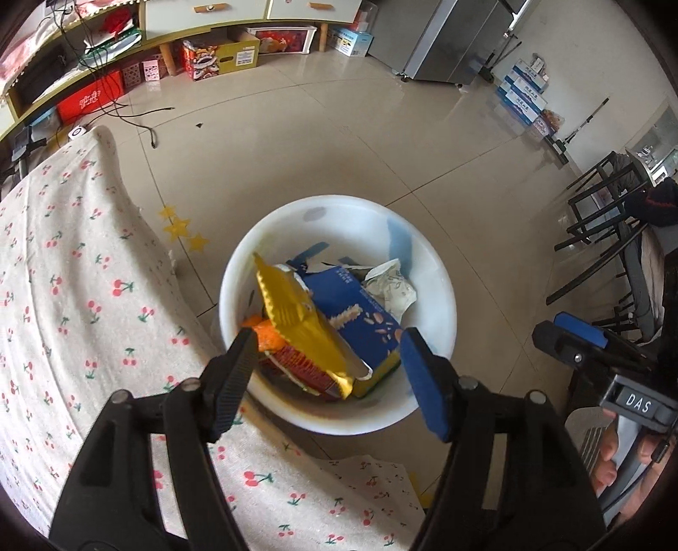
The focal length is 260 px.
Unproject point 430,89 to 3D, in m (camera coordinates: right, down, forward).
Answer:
(0.579, -1.002, 1.146)

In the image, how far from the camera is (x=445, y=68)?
106.5 centimetres

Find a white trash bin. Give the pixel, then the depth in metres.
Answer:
[423, 271], 0.229 metres

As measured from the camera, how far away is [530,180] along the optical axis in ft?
3.617

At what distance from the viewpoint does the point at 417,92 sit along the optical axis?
106.1 centimetres

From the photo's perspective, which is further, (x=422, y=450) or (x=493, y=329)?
(x=493, y=329)

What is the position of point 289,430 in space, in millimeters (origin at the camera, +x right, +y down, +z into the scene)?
(-67, 286, 387)

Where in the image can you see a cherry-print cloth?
[63,296]

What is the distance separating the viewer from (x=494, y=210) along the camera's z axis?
0.811 m

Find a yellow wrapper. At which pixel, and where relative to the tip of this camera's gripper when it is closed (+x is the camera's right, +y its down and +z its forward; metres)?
[296,321], offset (-0.018, -0.003, 0.016)

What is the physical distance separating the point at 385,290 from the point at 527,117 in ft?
9.307

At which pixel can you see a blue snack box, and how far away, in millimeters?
[360, 313], 207 millimeters

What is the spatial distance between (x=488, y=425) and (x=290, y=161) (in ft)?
2.194

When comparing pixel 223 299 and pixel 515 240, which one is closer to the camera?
pixel 223 299

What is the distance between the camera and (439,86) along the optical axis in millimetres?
1235

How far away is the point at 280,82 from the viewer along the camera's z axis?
0.783 metres

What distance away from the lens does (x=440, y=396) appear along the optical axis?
0.221ft

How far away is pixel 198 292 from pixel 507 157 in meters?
1.525

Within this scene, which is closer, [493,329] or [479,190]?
[493,329]

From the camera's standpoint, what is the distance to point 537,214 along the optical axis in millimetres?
955

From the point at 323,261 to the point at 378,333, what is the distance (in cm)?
12.7
